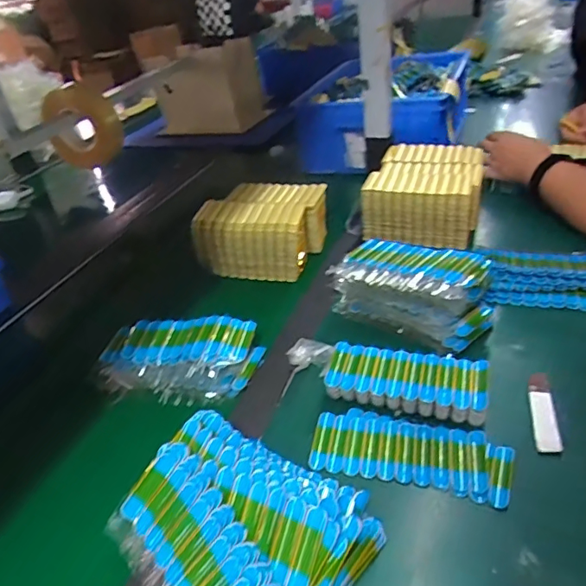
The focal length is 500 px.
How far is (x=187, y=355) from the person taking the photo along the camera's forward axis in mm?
557

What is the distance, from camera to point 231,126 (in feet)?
4.499

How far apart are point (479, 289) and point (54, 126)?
0.875 m

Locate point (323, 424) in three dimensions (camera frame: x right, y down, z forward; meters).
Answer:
(0.030, 0.130, 0.491)

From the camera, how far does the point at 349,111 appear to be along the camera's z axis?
36.20 inches

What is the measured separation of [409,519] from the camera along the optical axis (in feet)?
1.343

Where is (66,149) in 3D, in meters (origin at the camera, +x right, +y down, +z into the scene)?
(-0.465, -0.293, 1.019)

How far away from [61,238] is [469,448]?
4.443 ft

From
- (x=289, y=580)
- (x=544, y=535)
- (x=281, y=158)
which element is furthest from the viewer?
(x=281, y=158)

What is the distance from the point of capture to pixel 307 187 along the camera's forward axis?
0.812 metres

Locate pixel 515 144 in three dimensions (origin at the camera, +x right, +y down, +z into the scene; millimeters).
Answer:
(393, -262, 877)

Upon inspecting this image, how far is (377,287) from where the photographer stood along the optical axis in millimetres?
585

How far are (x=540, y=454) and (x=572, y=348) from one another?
0.466 ft

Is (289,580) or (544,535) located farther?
(544,535)

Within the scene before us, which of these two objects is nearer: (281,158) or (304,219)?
(304,219)

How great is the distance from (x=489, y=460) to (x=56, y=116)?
3.190 feet

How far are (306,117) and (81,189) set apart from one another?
89.6cm

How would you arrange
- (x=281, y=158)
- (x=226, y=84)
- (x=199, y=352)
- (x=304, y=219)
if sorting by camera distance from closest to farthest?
(x=199, y=352) → (x=304, y=219) → (x=226, y=84) → (x=281, y=158)

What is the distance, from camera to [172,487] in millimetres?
382

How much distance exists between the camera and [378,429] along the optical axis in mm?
479

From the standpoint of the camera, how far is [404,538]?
15.58 inches

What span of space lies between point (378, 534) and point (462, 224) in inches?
18.54

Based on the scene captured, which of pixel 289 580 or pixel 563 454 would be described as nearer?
pixel 289 580
